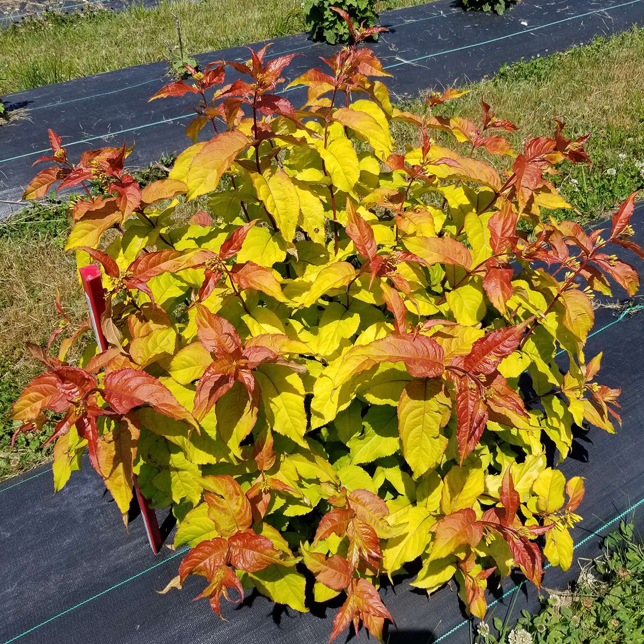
1. In this image, is the serrated leaf at 422,424 narrower than 10 centimetres?
yep
2. Determine whether the red-tinged leaf at 404,352 is narrower than 2.3 centimetres.
nope
3. Estimate how far from the lens the yellow leaf at 118,460 is. No need to be exact. Tell me briefly.
Close to 83 centimetres.
4. Compute the norm of the vector from the red-tinged leaf at 404,352 to the yellow leaf at 118,460. No need to be exact. Tell me briefly.
30 centimetres
5. What is the true 3D distance from the serrated leaf at 422,424 to the red plastic plant stake at 94,315? No need to be exact. Tell me briefly.
Just about 35 centimetres.
6. How far back from the lens is the red-tinged leaf at 404,352? No need to be exact. Tell me briefly.
79 centimetres, roughly.
7. Give me a length estimate for the yellow leaf at 118,460. No need to be exact. Answer in a sentence.
It comes to about 10 centimetres.
